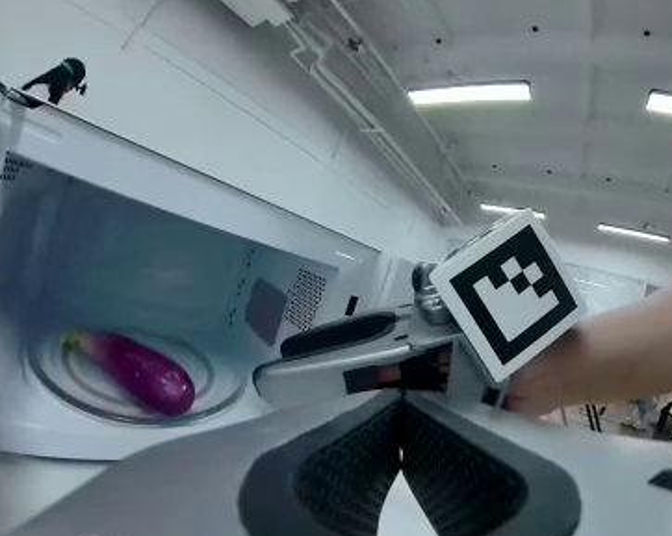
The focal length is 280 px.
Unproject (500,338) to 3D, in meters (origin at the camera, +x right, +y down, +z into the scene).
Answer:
(0.084, 0.038, 0.127)

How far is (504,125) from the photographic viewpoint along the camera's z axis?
3422mm

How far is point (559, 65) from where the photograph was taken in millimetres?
1978

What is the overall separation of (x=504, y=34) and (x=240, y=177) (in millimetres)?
3172

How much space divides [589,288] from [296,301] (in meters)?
6.006

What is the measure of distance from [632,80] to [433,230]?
480.1cm

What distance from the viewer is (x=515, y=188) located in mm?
4889

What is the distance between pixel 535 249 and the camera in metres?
0.127

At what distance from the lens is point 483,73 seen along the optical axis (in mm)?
2667

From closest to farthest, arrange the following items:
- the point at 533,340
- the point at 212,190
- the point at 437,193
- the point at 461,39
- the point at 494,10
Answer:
the point at 533,340 → the point at 212,190 → the point at 494,10 → the point at 461,39 → the point at 437,193

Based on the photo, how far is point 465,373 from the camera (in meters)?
0.138

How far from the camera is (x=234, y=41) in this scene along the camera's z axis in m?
2.437

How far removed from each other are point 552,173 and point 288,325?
18.494ft

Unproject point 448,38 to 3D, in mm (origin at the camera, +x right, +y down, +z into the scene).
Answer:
(1116, -2578, 2394)

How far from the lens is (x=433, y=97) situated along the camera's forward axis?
7.965 feet

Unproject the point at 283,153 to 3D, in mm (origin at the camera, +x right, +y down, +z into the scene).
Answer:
(-660, -1354, 3248)

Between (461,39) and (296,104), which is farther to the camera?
(296,104)

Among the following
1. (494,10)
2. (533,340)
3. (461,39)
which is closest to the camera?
(533,340)

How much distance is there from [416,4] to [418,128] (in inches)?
93.67

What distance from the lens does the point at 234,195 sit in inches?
9.54

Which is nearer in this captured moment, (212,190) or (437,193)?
(212,190)

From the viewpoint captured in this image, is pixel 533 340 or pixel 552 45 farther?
pixel 552 45

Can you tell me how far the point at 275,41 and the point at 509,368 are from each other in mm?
3775
